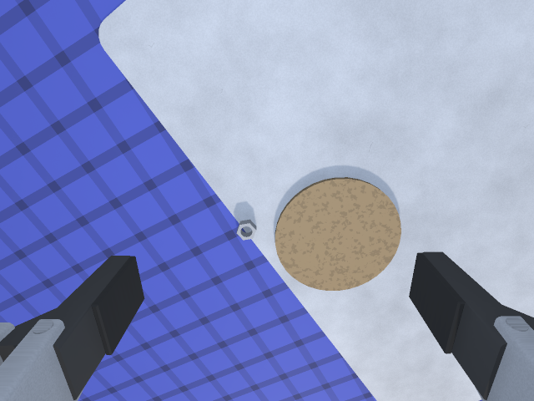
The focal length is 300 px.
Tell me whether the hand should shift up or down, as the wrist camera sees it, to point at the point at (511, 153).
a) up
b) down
a
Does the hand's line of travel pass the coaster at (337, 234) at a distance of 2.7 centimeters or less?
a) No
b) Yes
a
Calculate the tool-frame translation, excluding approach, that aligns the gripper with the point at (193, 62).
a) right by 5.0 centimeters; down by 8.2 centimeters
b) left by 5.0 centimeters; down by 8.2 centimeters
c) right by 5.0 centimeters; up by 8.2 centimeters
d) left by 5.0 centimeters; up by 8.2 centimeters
d
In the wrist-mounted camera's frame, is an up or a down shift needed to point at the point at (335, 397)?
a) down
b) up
a
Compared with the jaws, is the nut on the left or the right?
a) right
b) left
b
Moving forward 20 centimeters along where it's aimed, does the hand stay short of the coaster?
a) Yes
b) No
b
